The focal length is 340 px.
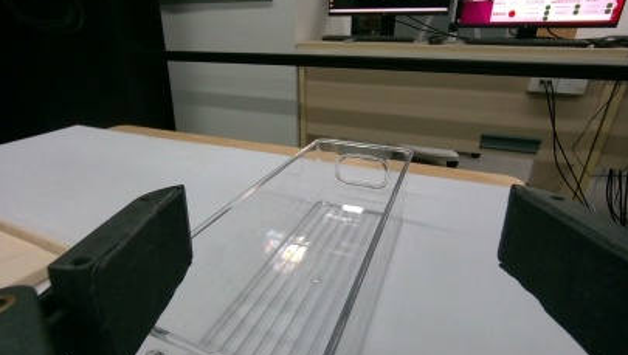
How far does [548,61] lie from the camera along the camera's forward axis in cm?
114.7

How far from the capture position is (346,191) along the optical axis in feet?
1.12

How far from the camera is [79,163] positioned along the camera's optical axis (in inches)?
19.14

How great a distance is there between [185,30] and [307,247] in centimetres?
168.3

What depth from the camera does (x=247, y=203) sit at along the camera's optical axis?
0.24 metres

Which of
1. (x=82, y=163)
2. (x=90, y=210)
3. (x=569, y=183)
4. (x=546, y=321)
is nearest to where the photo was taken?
(x=546, y=321)

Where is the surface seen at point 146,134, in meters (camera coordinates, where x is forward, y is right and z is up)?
(0.692, -0.345, 0.089)

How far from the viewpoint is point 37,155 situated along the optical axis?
1.695ft

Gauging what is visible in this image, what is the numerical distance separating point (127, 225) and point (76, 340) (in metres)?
0.02

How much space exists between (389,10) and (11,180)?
1.68m

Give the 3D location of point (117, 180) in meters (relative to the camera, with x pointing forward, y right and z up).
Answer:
(0.434, -0.254, -0.004)

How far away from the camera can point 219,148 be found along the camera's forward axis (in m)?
0.55

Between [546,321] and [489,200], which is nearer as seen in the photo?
[546,321]

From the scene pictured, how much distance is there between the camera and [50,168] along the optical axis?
469mm

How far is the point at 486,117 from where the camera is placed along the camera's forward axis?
4.376 ft

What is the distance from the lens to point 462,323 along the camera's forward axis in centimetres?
21.9

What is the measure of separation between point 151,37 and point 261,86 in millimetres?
519

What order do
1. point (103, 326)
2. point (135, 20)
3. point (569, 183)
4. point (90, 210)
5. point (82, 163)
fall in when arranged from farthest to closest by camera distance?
point (135, 20) > point (569, 183) > point (82, 163) > point (90, 210) > point (103, 326)

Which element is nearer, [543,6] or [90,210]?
[90,210]

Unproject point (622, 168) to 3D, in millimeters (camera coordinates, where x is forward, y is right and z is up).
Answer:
(1221, 1133, 34)

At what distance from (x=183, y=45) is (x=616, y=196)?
2.06 metres

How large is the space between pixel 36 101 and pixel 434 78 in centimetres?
158.7
